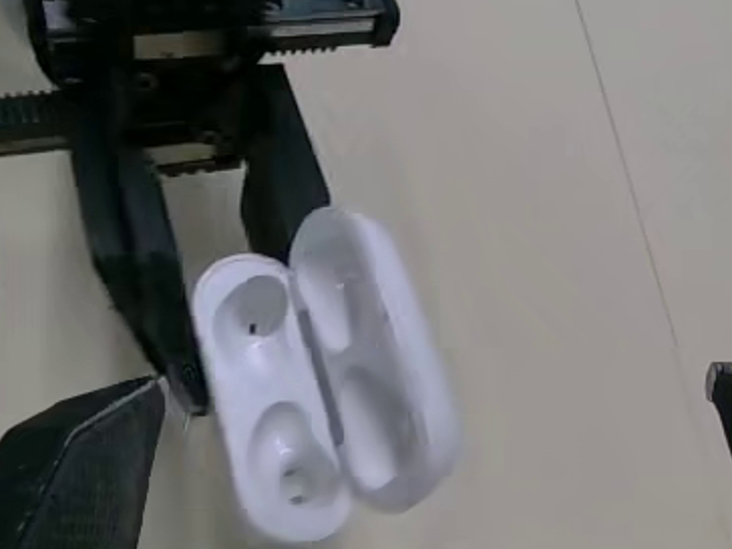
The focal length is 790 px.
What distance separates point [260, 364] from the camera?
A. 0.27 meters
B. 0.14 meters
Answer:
B. 0.14 meters
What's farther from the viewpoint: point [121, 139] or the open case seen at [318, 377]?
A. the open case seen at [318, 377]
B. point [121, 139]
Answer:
B. point [121, 139]
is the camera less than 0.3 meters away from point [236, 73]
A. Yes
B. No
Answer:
A. Yes
